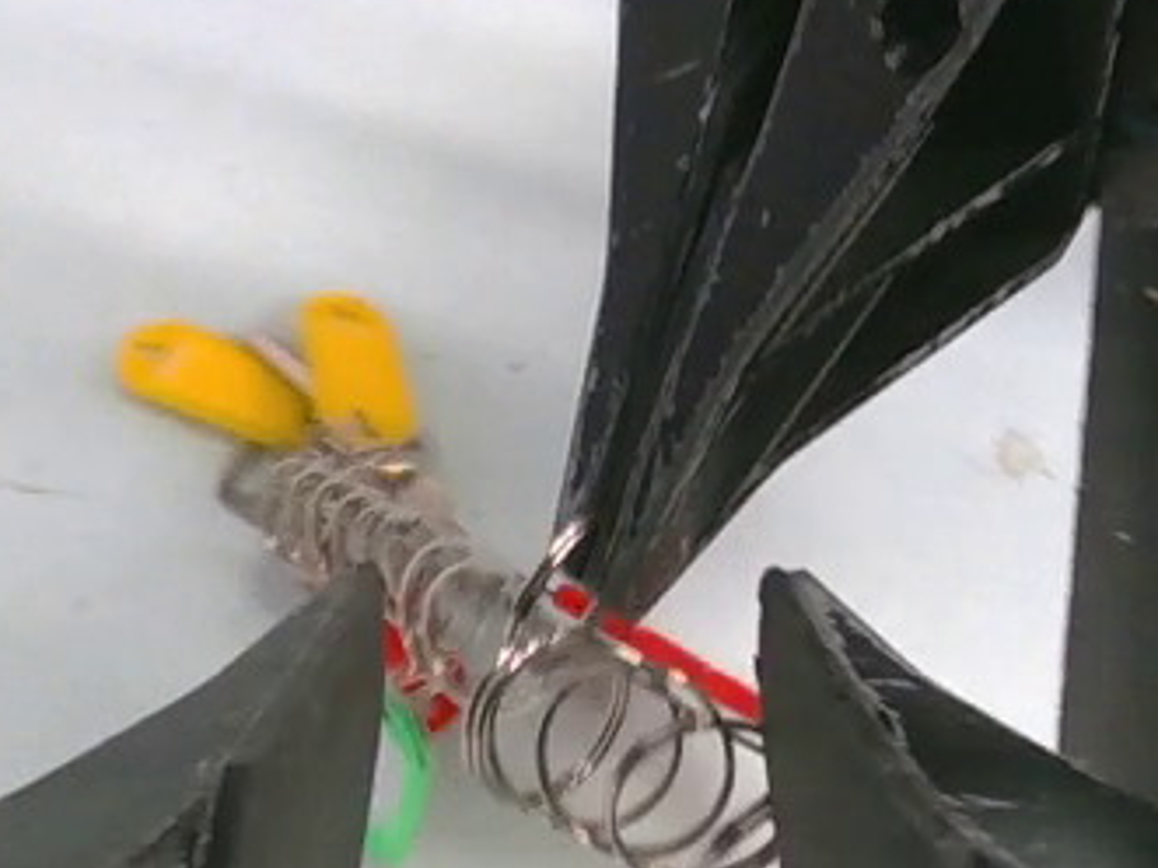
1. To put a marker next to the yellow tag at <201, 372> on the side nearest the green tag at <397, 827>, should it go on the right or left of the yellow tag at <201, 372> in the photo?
right
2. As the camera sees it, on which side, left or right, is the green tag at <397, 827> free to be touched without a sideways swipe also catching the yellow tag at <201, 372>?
right
